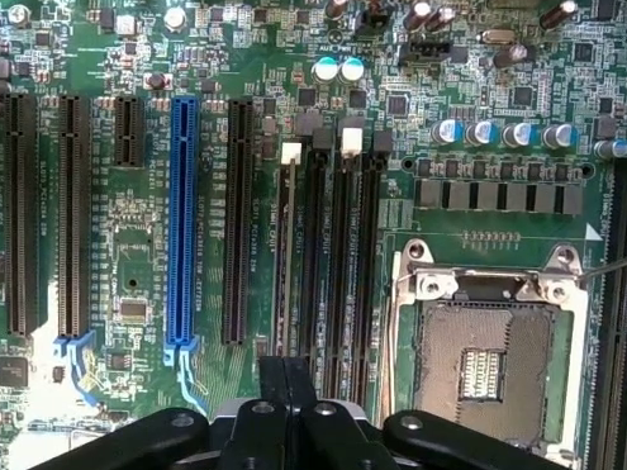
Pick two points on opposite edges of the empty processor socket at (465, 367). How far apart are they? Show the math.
Real span ≈ 4.9 cm
Edge pixels: (418, 363), (545, 375)
Span in the image = √((545 − 418)² + (375 − 363)²) = 128 px
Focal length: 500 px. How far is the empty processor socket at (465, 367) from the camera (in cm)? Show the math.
Distance from the camera = focal length × real span / span in the image = 500 × 4.9 / 128 = 19.1 cm
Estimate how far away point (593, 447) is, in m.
0.193
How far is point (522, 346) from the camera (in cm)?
18.9
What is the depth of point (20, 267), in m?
0.185
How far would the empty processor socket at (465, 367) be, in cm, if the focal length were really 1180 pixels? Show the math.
Distance from the camera = focal length × real span / span in the image = 1180 × 4.9 / 128 = 45.2 cm
